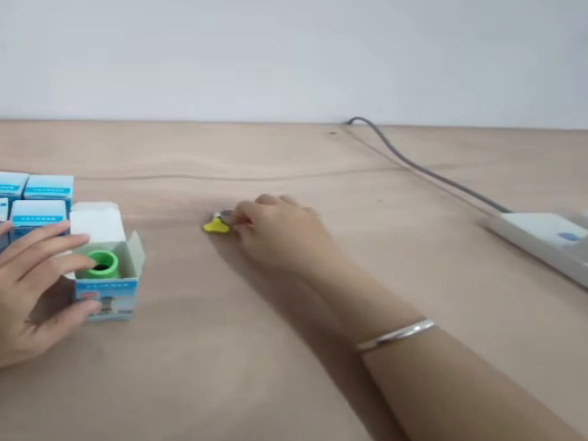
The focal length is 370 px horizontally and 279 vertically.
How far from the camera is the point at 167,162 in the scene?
20.63 inches

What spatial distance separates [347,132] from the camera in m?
0.787

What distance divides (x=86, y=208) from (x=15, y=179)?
0.090 metres

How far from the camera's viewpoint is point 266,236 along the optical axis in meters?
0.379

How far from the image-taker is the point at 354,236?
516 millimetres

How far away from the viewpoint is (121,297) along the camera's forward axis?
0.285m

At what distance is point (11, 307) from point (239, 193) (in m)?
0.346

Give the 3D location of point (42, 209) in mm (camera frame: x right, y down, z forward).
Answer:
(-201, 2, 288)

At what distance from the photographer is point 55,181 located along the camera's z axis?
320 mm

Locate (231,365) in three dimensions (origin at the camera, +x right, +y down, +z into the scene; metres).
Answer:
(-0.046, 0.136, 0.322)

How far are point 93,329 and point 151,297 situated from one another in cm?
5.9

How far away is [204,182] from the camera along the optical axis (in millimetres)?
514

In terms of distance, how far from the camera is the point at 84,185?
16.74 inches

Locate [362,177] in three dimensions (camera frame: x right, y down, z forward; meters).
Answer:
(0.090, -0.082, 0.645)

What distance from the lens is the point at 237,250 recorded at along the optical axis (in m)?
0.420
